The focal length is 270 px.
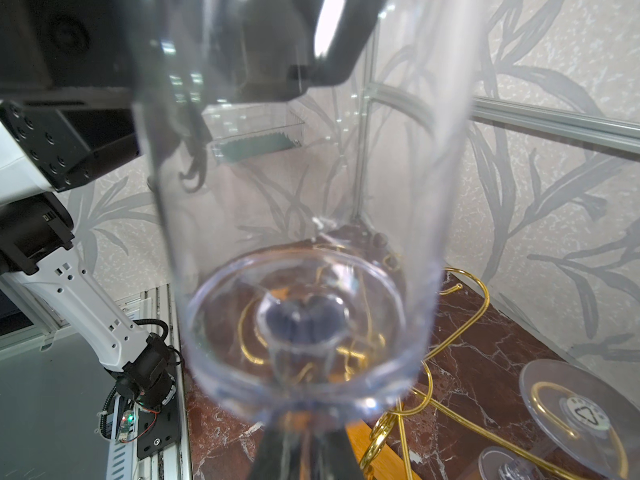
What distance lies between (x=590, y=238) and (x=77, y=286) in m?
0.834

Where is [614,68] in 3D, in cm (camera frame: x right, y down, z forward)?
(43.6, -23.9, 43.9)

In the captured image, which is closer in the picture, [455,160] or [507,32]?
[507,32]

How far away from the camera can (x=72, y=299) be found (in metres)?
0.340

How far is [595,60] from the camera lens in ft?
1.485

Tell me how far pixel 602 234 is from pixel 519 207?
135 millimetres

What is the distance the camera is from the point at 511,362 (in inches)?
22.40

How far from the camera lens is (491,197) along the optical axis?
0.655 m

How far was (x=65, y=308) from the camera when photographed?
0.338 m

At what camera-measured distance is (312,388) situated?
71 millimetres

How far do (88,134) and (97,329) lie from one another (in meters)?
0.342

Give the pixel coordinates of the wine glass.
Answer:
(301, 208)

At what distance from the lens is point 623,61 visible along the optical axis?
1.412ft

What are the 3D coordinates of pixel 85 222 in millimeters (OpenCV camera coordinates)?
(-551, -39, 593)

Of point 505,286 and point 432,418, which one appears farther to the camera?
point 505,286

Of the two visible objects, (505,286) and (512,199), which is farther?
(505,286)

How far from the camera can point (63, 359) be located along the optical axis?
58.0cm

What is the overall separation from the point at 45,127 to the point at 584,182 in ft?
2.346
